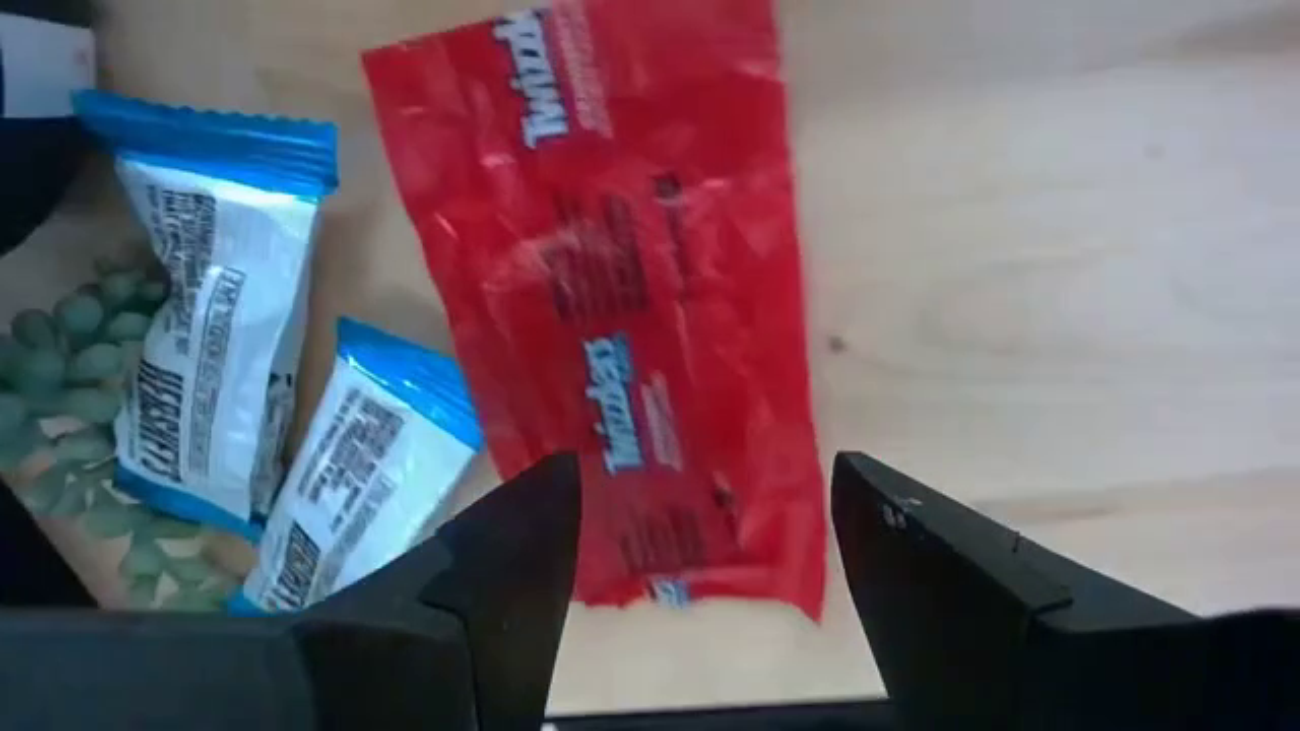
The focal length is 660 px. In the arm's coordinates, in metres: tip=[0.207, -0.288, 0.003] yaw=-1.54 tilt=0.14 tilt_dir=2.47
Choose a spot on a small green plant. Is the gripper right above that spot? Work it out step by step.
Small green plant: at (59, 386)
Going straight down, the gripper lands at: (715, 455)
Error right in the picture ≈ -0.110 m
Error up in the picture ≈ 0.015 m
Picture right, in the arm's axes = (cos(yaw), sin(yaw)) = (cos(-1.54), sin(-1.54)) = (0.031, -1.000)
Picture up, in the arm's axes = (-sin(yaw), cos(yaw)) = (1.000, 0.031)
Move = error right × picture right + error up × picture up = -0.110 × (0.031, -1.000) + 0.015 × (1.000, 0.031) = (0.012, 0.110) m
New position = tip + move = (0.207, -0.288) + (0.012, 0.110) = (0.219, -0.178) m
Distance to move = √(0.012² + 0.110²) = 0.111 m
Lined up (within 0.02 m)? 0.111 ≥ 0.02, so no
